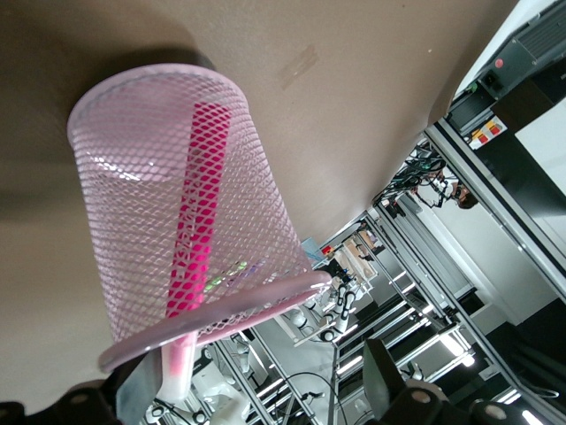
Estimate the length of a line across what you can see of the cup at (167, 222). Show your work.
Physical span: about 11.7 cm
Endpoints: (101, 82), (222, 338)
Span in the image = sqrt((222 - 101)^2 + (338 - 82)^2) = 283 px
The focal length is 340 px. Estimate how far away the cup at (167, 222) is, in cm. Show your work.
Depth = focal length * physical span / span in the image = 340 * 11.7 / 283 = 14.1 cm
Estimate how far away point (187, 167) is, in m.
0.131
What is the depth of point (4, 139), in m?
0.128
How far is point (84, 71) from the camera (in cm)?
12.3
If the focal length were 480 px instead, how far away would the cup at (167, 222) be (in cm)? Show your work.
Depth = focal length * physical span / span in the image = 480 * 11.7 / 283 = 19.8 cm
